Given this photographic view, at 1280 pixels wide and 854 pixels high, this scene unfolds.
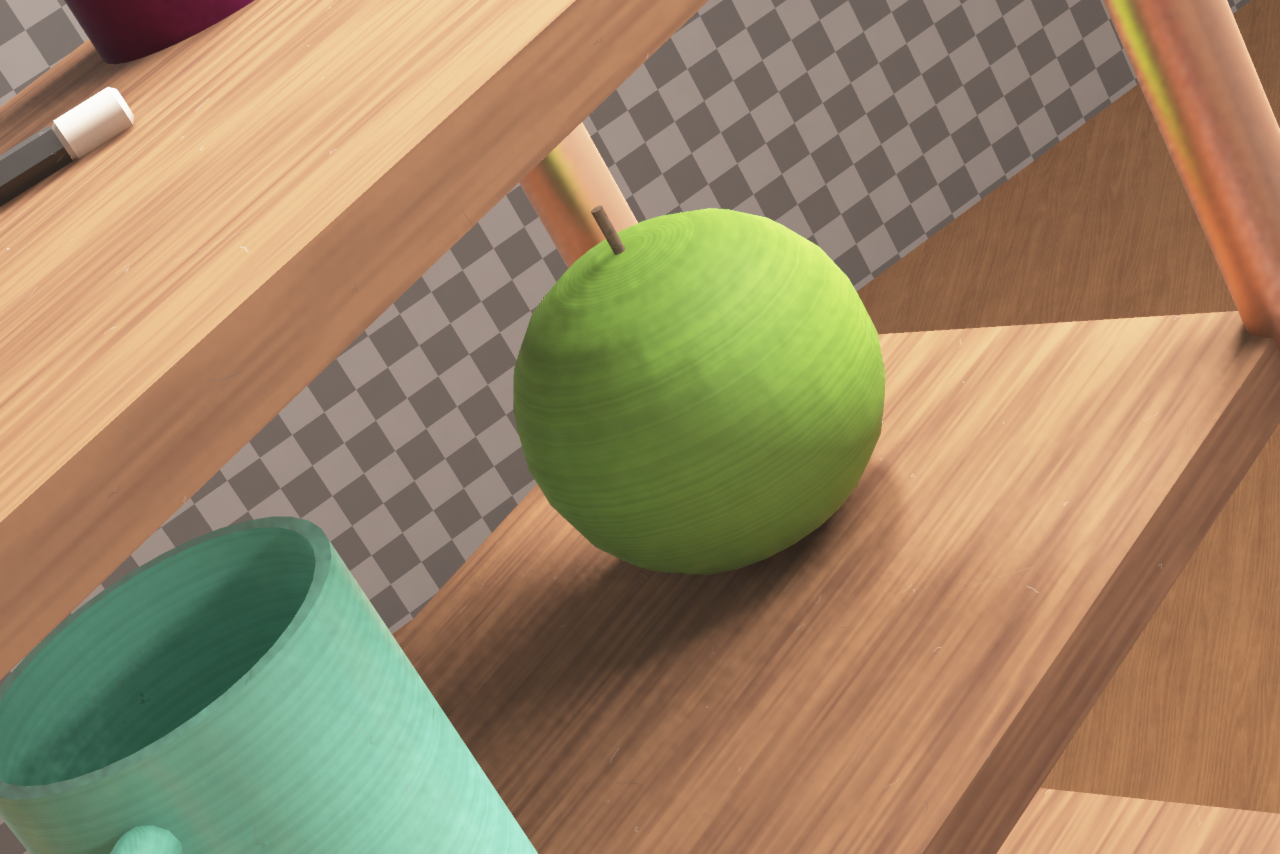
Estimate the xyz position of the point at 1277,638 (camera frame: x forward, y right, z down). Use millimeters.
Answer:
(2680, 722, 239)

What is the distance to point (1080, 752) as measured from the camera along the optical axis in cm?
268.1

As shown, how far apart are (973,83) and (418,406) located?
109.0cm

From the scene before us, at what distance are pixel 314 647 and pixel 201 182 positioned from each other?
0.077 metres

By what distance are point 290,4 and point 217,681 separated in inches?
4.90

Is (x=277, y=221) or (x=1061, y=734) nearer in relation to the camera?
(x=277, y=221)

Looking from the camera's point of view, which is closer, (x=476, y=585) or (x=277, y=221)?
(x=277, y=221)

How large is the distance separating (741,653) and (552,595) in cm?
6.9

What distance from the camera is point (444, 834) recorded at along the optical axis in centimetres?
39.7

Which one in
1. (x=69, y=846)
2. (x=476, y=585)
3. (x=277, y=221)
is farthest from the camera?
(x=476, y=585)

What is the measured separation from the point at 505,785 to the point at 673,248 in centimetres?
11.1

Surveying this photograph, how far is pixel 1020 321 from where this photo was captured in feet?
11.781

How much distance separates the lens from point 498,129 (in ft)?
1.075

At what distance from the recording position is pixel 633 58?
346mm

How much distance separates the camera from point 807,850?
0.403 meters

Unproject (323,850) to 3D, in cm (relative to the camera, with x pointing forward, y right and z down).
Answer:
(38.1, -5.1, 6.8)

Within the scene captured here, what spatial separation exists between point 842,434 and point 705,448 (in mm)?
29

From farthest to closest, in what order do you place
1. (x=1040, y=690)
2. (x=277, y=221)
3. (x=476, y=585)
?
(x=476, y=585) > (x=1040, y=690) > (x=277, y=221)

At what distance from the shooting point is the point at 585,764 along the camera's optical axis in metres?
0.459

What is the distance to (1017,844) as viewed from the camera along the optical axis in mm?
615

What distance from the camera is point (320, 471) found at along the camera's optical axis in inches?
142.50

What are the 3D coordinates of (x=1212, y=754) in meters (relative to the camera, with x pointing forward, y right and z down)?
(2.571, 0.622, 0.356)

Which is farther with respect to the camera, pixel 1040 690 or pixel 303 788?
pixel 1040 690
